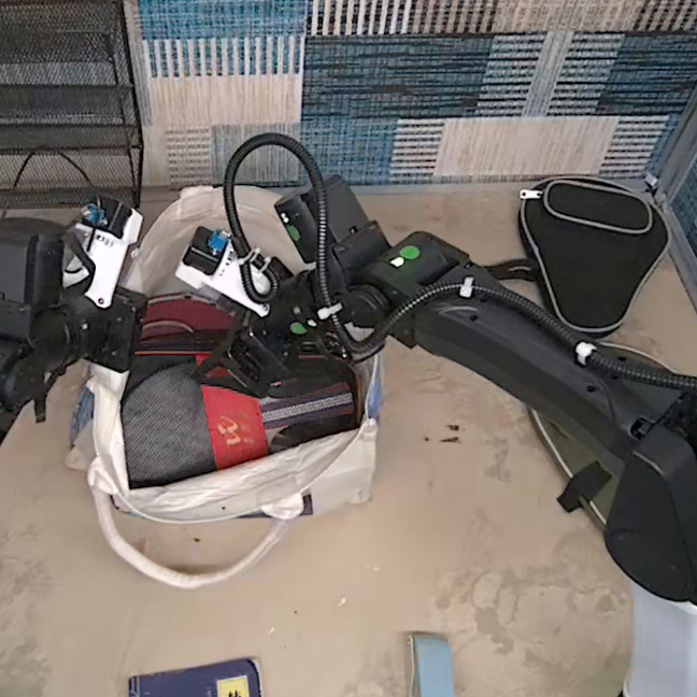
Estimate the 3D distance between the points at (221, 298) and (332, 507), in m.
0.259
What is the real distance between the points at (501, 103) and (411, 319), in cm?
68.4
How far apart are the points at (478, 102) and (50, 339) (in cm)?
76.9
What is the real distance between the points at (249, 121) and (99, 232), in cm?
53.5
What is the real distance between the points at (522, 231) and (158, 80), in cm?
55.2
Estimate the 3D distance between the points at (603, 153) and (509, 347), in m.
0.794
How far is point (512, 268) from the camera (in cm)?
111.9
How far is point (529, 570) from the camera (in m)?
0.875
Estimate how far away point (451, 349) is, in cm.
59.5
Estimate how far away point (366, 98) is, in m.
1.156
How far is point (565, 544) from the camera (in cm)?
89.5
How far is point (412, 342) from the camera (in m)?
0.621
